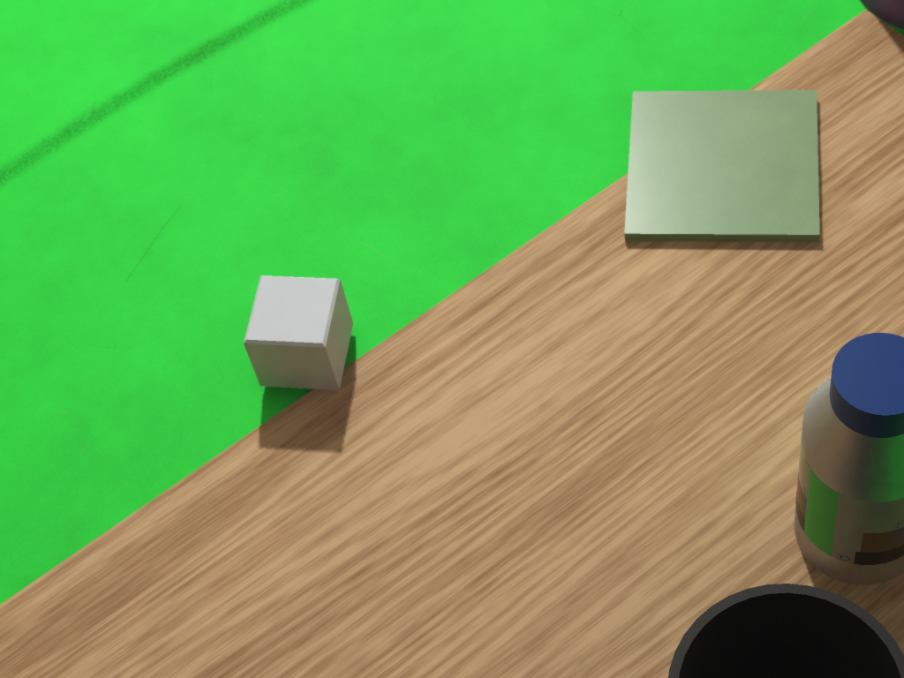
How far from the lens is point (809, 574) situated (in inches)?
23.23

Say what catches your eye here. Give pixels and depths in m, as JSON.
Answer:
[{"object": "block", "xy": [299, 332], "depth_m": 0.637}]

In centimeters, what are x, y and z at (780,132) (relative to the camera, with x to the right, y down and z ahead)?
(13.4, -8.4, 69.7)

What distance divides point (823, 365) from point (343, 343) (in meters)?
0.18

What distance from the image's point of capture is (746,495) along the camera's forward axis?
2.003 feet

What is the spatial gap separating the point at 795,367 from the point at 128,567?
10.13 inches

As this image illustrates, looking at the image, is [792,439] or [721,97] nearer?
[792,439]

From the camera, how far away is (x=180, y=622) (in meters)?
0.61

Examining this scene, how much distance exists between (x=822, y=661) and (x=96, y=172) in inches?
15.16

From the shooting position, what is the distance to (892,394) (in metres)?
0.51

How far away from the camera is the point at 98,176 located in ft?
2.43

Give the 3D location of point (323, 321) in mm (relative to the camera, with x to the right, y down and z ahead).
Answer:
(-48, -6, 638)

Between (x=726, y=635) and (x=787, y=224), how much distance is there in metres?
0.22

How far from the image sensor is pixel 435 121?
73.4cm

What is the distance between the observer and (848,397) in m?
0.52

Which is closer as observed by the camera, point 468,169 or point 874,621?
point 874,621

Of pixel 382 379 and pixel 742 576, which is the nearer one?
pixel 742 576

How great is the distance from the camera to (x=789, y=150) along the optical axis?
2.268ft
